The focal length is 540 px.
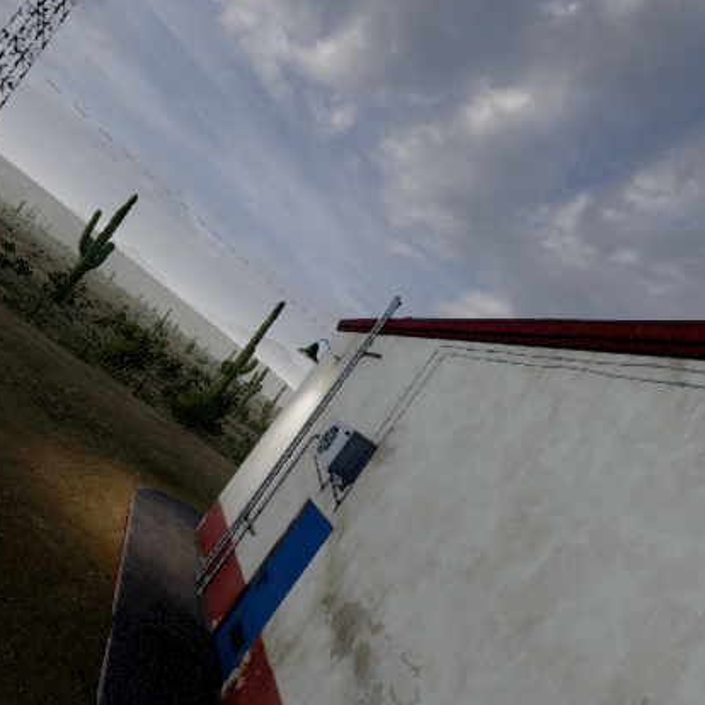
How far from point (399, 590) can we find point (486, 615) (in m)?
1.00

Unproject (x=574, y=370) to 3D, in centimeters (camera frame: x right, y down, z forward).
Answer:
(179, 17, 464)

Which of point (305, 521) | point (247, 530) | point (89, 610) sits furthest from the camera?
point (247, 530)

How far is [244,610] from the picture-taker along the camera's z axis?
6.57 metres

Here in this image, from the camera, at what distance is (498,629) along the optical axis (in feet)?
11.5

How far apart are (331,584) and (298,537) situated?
4.77 feet

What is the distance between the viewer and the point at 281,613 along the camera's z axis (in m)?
5.68

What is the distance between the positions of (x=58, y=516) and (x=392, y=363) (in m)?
5.05

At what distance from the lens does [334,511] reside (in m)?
6.23

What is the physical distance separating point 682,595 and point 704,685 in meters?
0.44

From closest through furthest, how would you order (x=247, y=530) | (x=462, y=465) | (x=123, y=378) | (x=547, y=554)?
(x=547, y=554), (x=462, y=465), (x=247, y=530), (x=123, y=378)

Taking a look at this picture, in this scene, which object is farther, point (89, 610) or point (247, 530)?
point (247, 530)

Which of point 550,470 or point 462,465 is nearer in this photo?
point 550,470

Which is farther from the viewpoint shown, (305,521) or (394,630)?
(305,521)

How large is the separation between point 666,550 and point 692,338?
148 cm

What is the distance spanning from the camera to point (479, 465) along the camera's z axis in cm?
477

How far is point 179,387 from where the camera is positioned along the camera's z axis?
39.3m

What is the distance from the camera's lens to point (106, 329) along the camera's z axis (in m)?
47.9

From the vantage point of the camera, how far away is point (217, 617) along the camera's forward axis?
22.6 ft

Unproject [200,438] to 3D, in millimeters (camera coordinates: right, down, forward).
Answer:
(-6802, 3882, 23372)

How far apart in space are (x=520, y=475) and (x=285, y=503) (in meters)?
4.11

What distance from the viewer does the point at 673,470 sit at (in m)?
3.36

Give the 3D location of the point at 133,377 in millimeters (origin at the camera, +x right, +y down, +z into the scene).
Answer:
(-12219, 1460, 29240)
